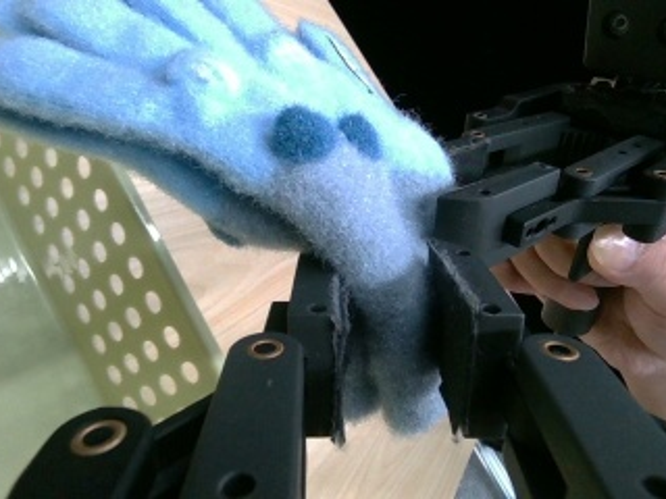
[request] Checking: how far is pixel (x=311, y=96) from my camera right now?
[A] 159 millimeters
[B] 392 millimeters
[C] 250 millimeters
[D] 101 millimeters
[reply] [D]
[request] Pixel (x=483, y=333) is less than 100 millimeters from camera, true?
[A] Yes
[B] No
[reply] [A]
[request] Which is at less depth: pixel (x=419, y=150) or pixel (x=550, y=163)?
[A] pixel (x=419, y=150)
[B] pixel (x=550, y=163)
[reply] [A]
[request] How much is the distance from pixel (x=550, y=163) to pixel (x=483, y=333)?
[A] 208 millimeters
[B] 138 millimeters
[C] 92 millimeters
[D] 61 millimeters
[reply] [B]
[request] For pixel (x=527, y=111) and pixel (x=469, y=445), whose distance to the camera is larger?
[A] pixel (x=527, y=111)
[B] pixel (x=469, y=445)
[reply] [B]
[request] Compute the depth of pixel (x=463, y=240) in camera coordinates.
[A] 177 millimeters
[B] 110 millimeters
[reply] [B]
